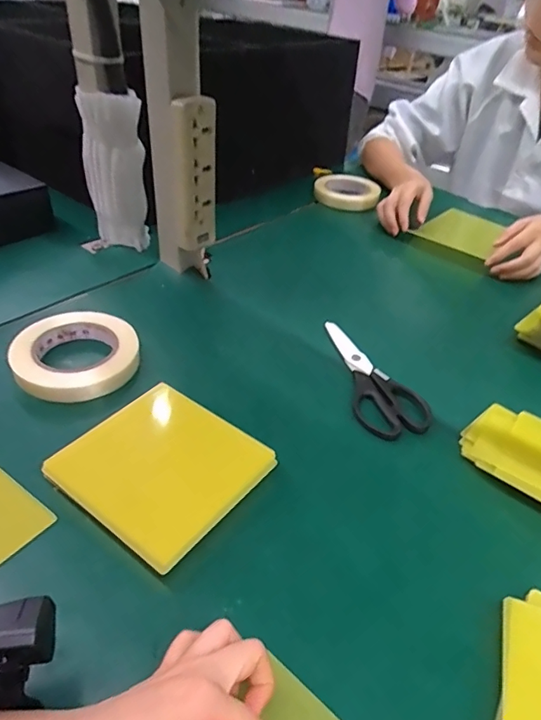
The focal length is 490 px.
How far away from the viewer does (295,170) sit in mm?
1026

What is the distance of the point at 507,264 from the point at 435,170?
0.397 m

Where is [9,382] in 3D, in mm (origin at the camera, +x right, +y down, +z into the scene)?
(-256, 23, 492)

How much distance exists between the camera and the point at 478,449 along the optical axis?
44.8 centimetres

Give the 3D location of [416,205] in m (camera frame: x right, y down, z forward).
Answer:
(0.240, -0.252, 0.814)

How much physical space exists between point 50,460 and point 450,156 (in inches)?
37.56

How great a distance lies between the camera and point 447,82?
937 mm

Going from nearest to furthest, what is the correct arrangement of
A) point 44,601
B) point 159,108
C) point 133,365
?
point 44,601 → point 133,365 → point 159,108

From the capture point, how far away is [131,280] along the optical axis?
2.121ft

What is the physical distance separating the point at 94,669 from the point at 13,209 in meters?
0.592

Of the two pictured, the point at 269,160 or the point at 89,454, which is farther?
the point at 269,160

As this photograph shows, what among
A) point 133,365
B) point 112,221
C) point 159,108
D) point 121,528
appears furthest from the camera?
point 112,221

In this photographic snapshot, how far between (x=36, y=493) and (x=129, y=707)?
7.79 inches

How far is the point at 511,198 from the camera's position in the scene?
0.973 metres

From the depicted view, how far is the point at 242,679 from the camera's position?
27.6cm

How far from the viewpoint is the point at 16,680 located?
253 millimetres

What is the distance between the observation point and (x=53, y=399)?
1.564ft

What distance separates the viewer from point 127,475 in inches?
16.60

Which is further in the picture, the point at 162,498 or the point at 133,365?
the point at 133,365

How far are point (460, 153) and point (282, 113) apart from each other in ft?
1.186

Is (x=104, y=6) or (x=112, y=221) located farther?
(x=112, y=221)

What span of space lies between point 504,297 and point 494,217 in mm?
322

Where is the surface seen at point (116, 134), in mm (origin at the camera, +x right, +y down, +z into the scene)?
(-181, -264, 598)
